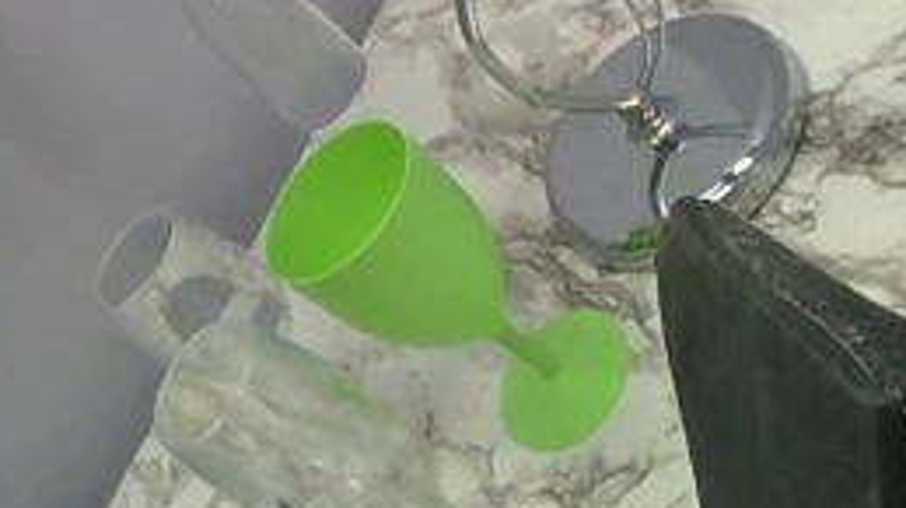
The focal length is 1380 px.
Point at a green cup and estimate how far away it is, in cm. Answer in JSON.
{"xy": [376, 232], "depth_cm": 54.8}
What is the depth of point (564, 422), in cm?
64.8
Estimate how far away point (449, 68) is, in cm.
90.1
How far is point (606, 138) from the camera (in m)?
0.718
